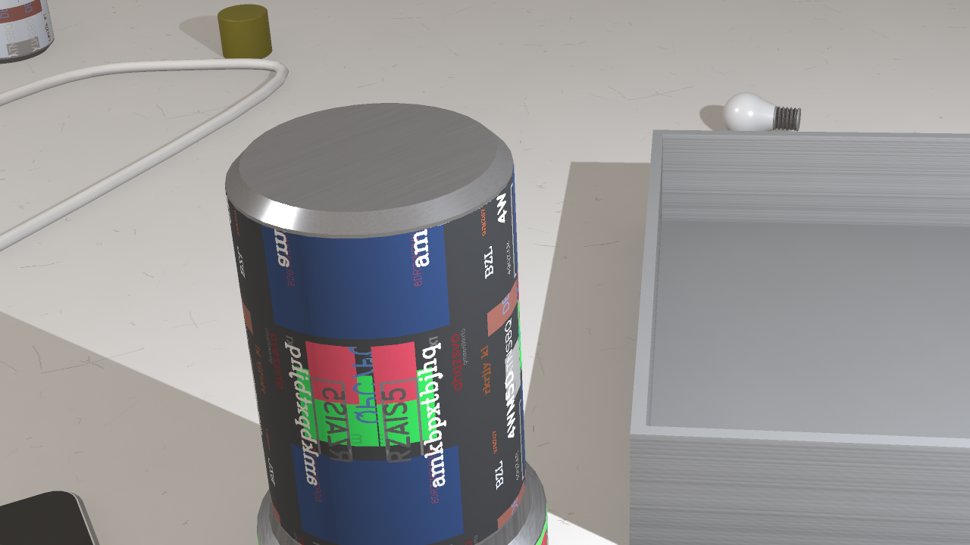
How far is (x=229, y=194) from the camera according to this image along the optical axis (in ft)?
1.190

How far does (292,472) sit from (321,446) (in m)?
0.018

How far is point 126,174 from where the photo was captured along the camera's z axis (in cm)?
70.1

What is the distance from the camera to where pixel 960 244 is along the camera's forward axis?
608 mm

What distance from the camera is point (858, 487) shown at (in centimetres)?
43.0

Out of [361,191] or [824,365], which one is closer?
[361,191]

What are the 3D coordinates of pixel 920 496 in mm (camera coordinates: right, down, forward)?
(128, 66, 429)

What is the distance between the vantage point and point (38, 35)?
85.5 centimetres

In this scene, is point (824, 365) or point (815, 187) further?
point (815, 187)

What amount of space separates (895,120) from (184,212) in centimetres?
35.2

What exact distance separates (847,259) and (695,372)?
108 mm

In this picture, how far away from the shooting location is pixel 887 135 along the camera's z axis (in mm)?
606

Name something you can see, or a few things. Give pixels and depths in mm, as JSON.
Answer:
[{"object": "bulb", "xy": [758, 114], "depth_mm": 702}]

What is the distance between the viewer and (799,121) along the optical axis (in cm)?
70.8

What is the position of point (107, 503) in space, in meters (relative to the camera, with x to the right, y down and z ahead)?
(-0.126, 0.077, 0.485)

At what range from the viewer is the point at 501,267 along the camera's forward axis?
1.210 ft

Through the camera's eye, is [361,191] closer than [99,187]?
Yes

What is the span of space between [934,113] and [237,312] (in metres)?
0.369
